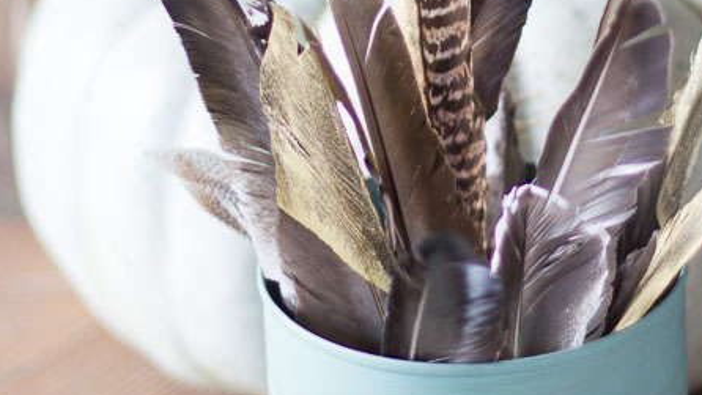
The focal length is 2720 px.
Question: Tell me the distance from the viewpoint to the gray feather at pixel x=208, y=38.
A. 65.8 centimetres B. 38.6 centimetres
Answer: A

